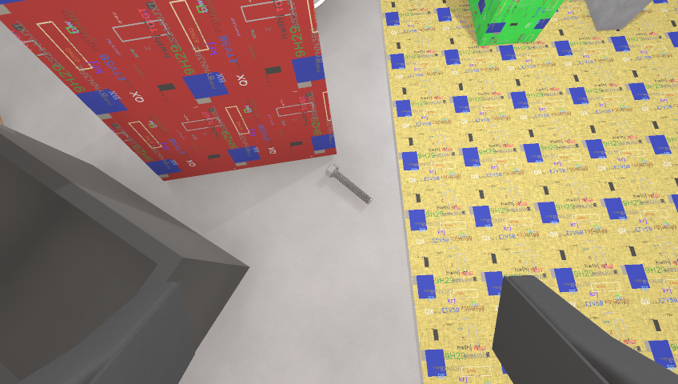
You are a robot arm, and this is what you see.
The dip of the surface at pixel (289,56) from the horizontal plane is 74 deg.
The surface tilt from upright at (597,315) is 90 deg.
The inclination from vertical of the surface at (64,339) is 90 deg.
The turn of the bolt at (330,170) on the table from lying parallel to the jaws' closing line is 42 deg.
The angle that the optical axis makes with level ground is 73 deg.
